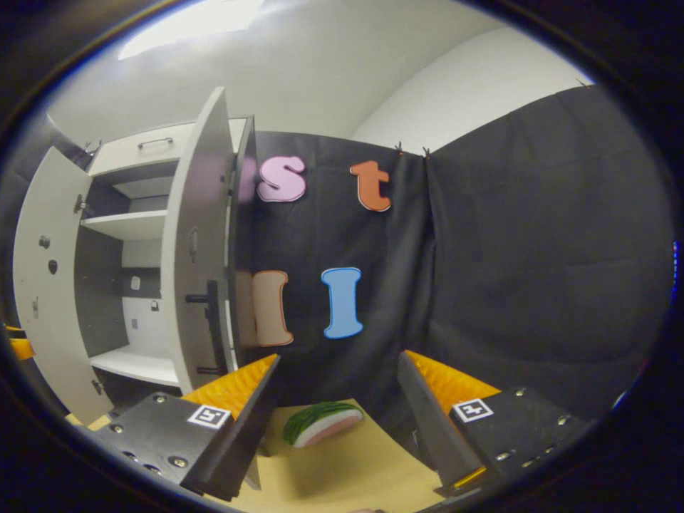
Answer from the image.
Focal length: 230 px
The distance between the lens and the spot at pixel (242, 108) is 1565 mm.
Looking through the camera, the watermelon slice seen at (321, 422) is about 522 mm away.
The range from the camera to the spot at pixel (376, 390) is 869 mm.
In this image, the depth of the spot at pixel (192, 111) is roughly 1346 mm.
